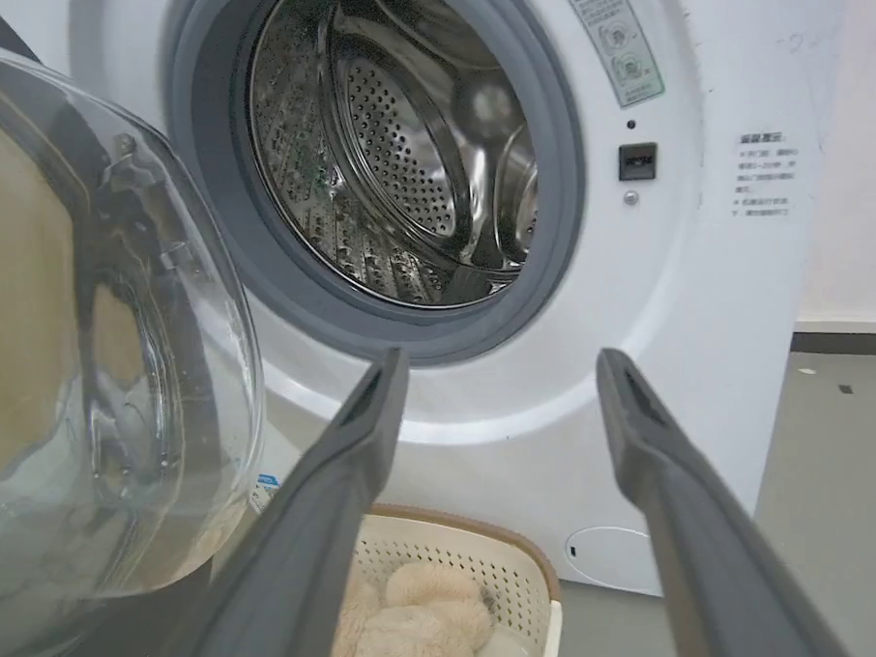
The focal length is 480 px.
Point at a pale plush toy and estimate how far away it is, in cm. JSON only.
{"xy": [421, 638], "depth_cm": 41.9}
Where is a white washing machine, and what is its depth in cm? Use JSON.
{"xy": [507, 167], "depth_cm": 68.6}
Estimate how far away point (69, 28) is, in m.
0.333
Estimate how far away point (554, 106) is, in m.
0.286
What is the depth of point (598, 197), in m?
0.310
